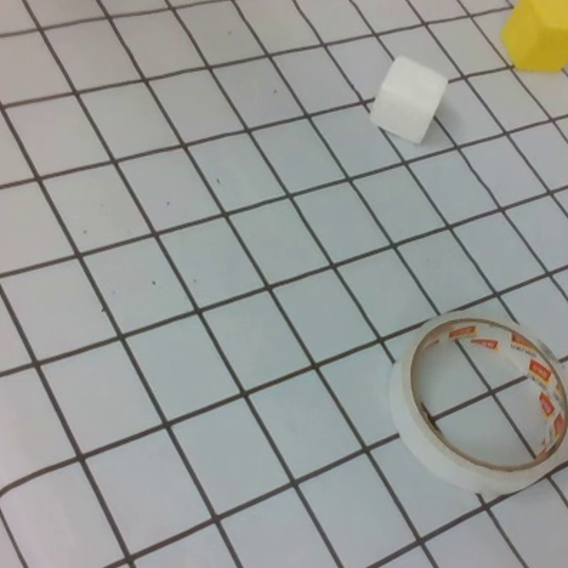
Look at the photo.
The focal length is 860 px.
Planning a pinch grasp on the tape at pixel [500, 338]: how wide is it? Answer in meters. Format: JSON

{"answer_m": 0.09}

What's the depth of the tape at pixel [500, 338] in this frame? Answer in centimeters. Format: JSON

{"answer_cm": 46}

